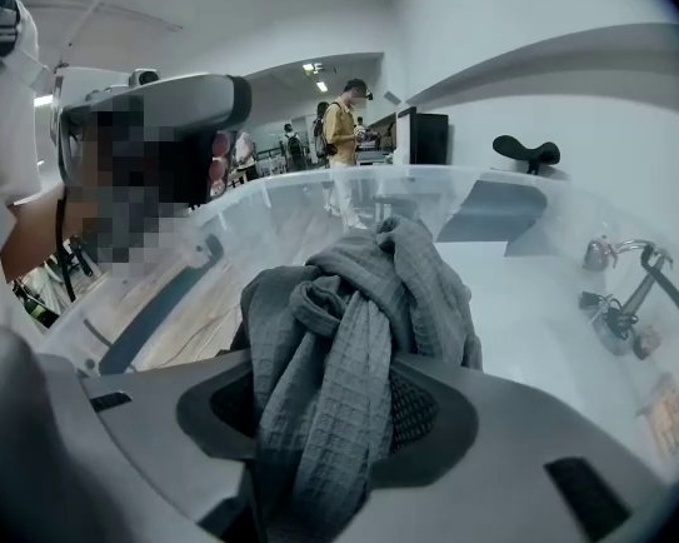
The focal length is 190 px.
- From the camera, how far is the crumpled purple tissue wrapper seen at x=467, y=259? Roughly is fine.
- There isn't a crumpled purple tissue wrapper in this view.
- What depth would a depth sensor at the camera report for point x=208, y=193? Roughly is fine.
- About 12 cm.
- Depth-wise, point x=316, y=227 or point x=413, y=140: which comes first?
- Point x=316, y=227.
